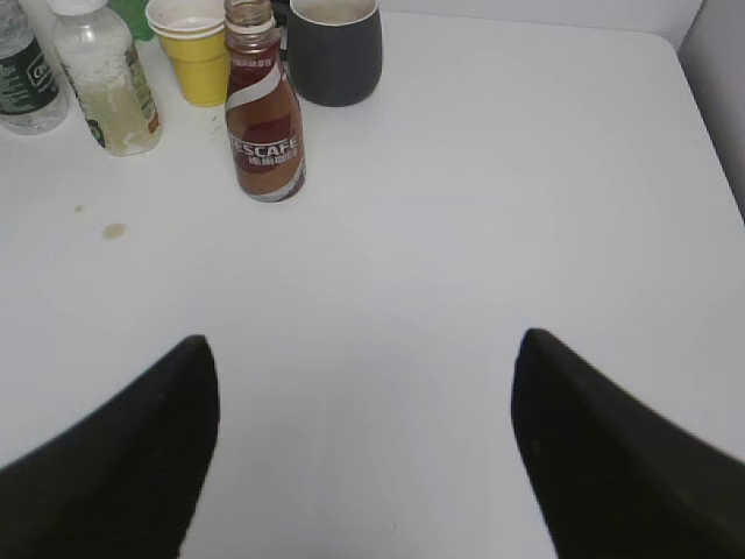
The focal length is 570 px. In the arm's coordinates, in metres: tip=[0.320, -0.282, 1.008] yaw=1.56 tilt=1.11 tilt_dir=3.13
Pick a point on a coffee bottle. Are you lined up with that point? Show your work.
Coffee bottle: pixel (263, 115)
Spot straight below the gripper: below the picture
Offset right in the picture ≈ -0.069 m
Offset up in the picture ≈ 0.272 m
Picture right, in the arm's axes = (cos(yaw), sin(yaw)) = (cos(1.56), sin(1.56)) = (0.011, 1.000)
Picture up, in the arm's axes = (-sin(yaw), cos(yaw)) = (-1.000, 0.011)
Move = offset right × picture right + offset up × picture up = -0.069 × (0.011, 1.000) + 0.272 × (-1.000, 0.011) = (-0.273, -0.066) m
Goal = tip + move = (0.320, -0.282) + (-0.273, -0.066) = (0.047, -0.348) m
Length of the move = √((-0.273)² + (-0.066)²) = 0.281 m
Lined up (within 0.02 m)? 0.281 ≥ 0.02, so no
